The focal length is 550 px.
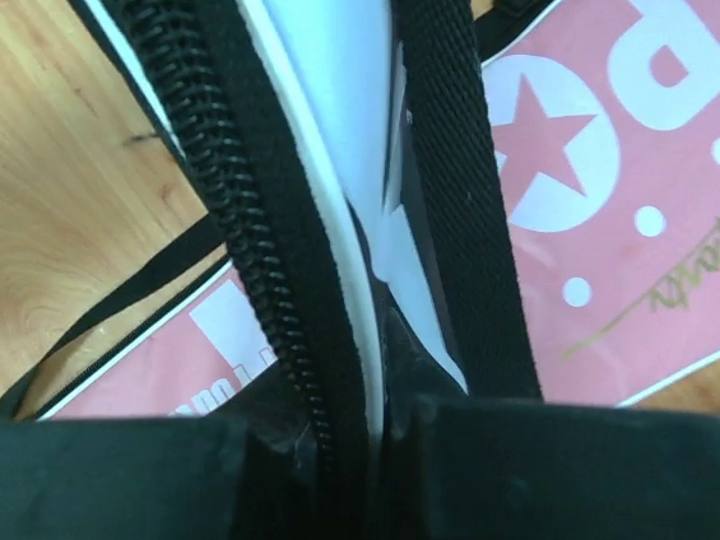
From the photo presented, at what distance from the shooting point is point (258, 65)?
64mm

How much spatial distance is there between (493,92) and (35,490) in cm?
31.1

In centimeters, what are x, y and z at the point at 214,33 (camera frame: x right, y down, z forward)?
(-1.6, -2.6, 6.0)

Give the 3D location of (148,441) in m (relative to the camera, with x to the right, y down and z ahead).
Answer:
(-0.013, 0.010, 0.033)

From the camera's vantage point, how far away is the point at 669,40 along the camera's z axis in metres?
0.32

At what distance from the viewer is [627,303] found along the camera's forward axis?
0.30 m

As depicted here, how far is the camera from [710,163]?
0.31 m

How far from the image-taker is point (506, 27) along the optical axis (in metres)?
0.33

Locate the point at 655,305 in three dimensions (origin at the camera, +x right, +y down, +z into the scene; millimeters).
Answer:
(163, 19, 303)

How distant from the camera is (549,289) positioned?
0.29 meters

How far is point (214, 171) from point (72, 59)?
0.30 meters

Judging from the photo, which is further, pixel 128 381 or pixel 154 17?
pixel 128 381

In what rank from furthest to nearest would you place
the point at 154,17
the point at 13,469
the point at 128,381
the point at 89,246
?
the point at 89,246
the point at 128,381
the point at 154,17
the point at 13,469

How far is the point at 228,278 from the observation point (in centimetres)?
28.5

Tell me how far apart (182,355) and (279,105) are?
233mm

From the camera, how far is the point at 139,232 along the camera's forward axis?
299mm

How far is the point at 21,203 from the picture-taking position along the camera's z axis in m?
0.29

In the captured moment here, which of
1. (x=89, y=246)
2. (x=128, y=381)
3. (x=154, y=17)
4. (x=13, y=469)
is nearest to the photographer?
(x=13, y=469)

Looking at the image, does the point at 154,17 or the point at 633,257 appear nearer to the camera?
the point at 154,17

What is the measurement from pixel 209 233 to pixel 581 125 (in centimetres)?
21.7

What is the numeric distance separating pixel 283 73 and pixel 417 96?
0.04 m

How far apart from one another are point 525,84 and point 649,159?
0.08 m

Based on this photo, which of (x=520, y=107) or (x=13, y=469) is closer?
(x=13, y=469)
